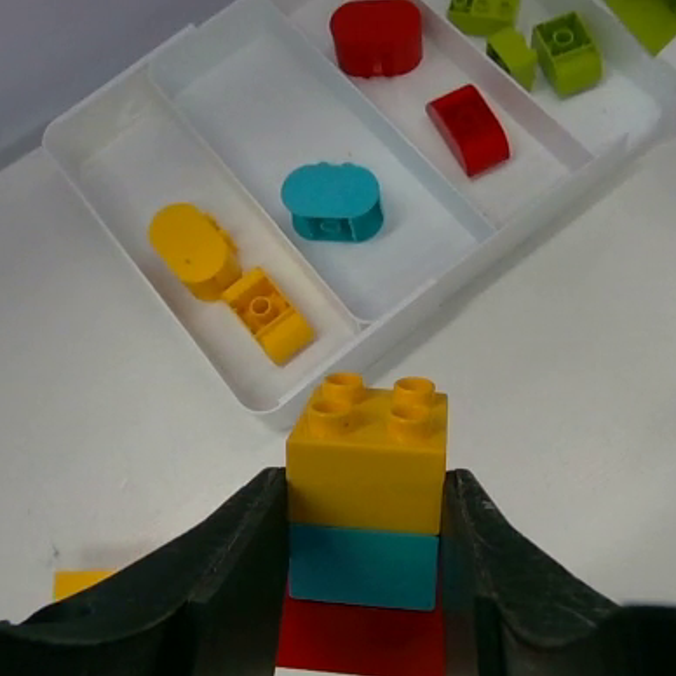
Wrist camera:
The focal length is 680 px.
width check, the wide lime green brick at (x=567, y=49) vs 0.7 inches: is it wider

Yes.

What is the true length of the wide lime green brick at (x=567, y=49), not its size in pixels?

2.1 inches.

Which is nearest the camera out of the red lego at (x=326, y=636) and the wide lime green brick at (x=567, y=49)?

The red lego.

How much distance separates the camera from the white tray?

19.4 inches.

